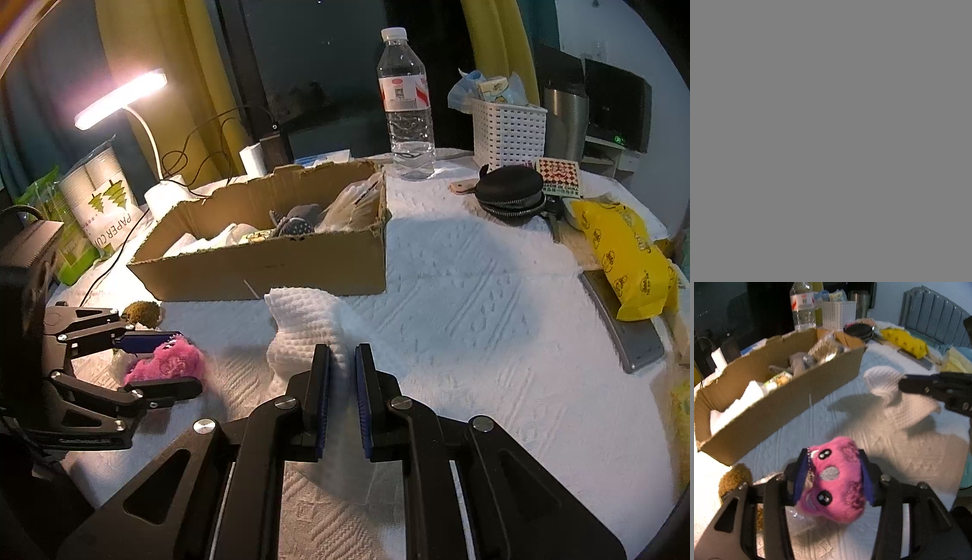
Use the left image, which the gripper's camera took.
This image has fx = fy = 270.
The camera is separated from the crumpled white waffle-weave cloth @ (311,332) by 12.9 centimeters.
Point (282,147) lies at roughly 38.7 centimeters from the camera.
Of the pair point (491,150) and point (394,431), the one farther out is point (491,150).
From the viewpoint of this photo, point (529,393) is 12.3 centimeters away.
Point (435,340) and the crumpled white waffle-weave cloth @ (311,332) sit about 8.9 centimeters from each other.
